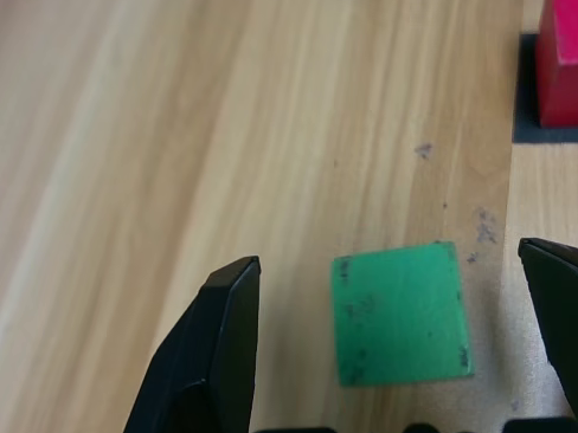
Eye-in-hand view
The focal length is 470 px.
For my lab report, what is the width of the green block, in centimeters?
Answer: 3.9
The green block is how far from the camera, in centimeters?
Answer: 13.8
